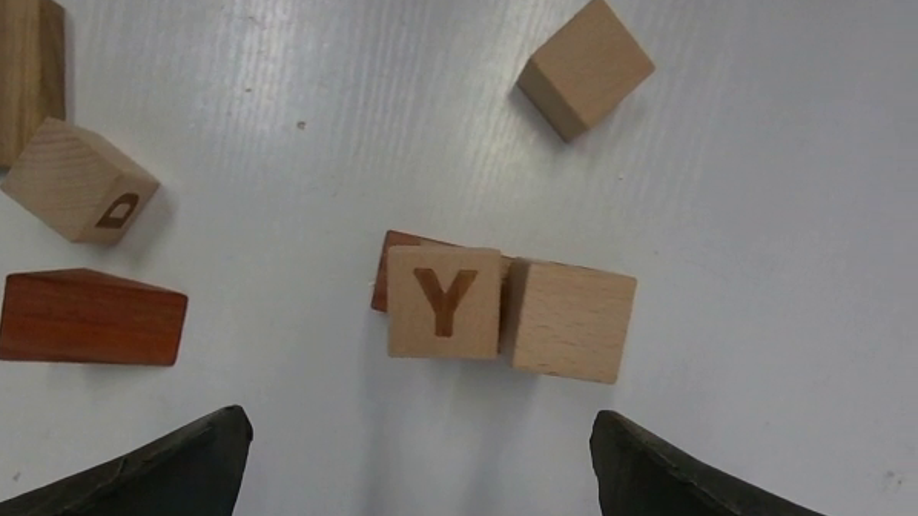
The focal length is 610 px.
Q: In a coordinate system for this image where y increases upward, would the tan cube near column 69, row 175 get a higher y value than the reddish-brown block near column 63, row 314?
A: yes
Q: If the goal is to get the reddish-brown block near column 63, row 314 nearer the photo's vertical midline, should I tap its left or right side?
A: left
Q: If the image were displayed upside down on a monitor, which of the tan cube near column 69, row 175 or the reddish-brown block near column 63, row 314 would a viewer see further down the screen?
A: the tan cube
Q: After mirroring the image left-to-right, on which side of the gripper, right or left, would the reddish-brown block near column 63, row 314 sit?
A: right
